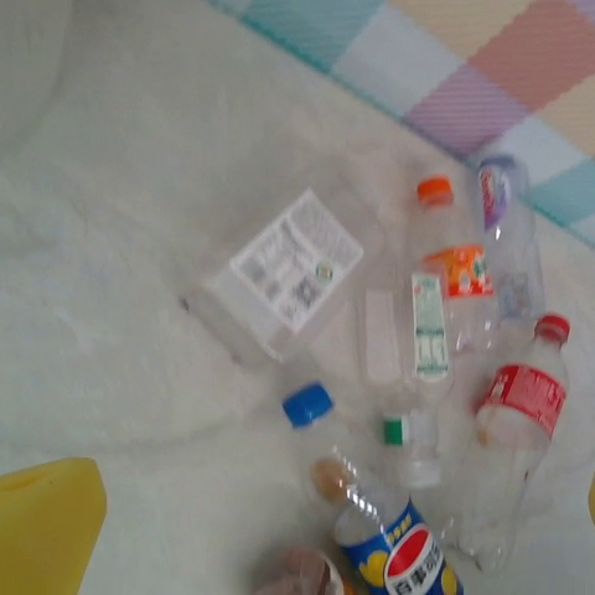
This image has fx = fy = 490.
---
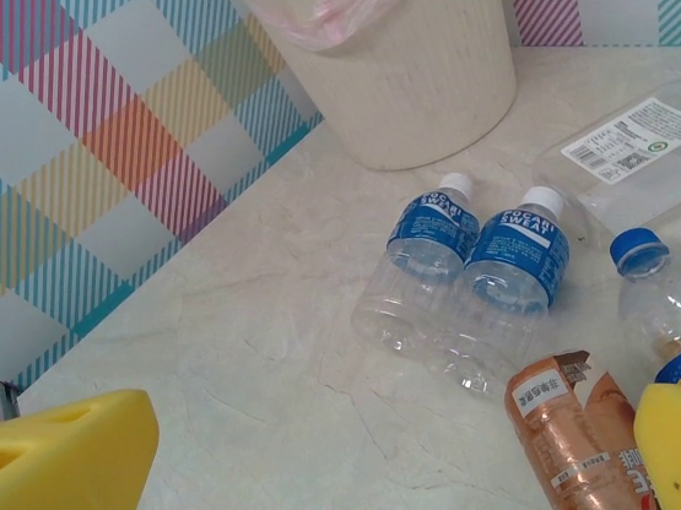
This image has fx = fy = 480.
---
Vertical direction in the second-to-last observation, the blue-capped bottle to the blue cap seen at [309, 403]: up.
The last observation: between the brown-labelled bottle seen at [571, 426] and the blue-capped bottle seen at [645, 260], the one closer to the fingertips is the brown-labelled bottle.
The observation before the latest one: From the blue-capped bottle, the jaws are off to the left as seen in the photo.
